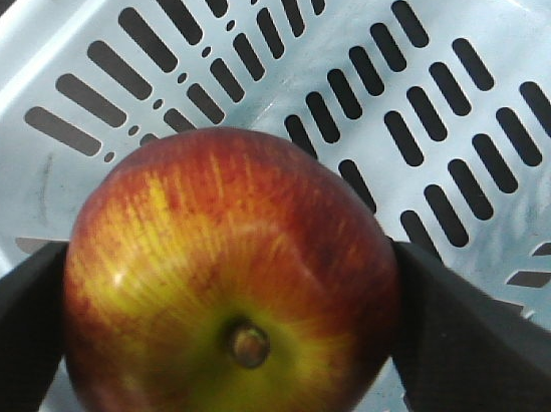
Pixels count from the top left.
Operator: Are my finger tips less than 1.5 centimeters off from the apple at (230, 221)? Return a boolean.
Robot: False
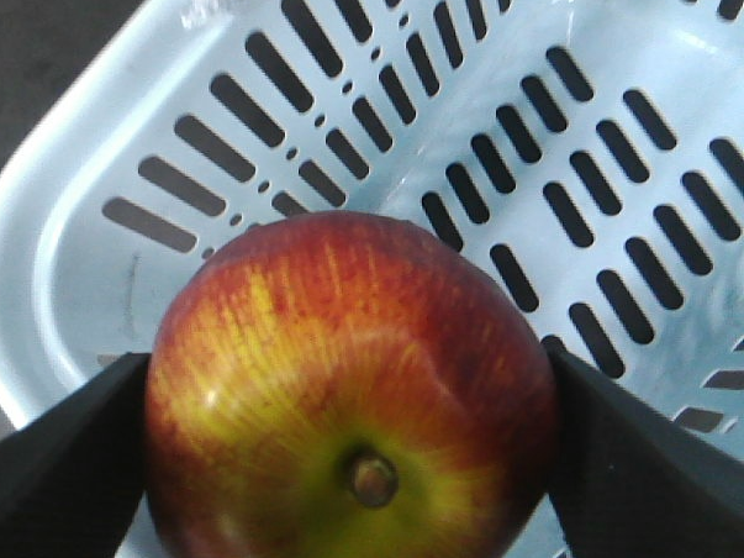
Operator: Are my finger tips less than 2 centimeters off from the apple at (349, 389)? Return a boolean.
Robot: False
